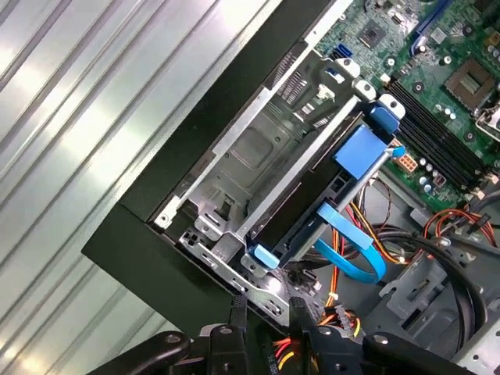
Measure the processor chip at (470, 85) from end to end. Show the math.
True span ≈ 3.9 cm
Opposite edges: (457, 99), (486, 70)
Span in pixels = √((486 − 457)² + (99 − 70)²) = 41 px
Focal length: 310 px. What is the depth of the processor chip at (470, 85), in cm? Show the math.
Distance = focal length × true span ÷ span in pixels = 310 × 3.9 ÷ 41 = 29.5 cm
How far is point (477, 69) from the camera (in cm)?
31.0
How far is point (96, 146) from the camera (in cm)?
33.2
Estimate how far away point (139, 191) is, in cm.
16.1
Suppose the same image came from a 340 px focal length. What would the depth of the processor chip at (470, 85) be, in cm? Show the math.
Distance = focal length × true span ÷ span in pixels = 340 × 3.9 ÷ 41 = 32.3 cm
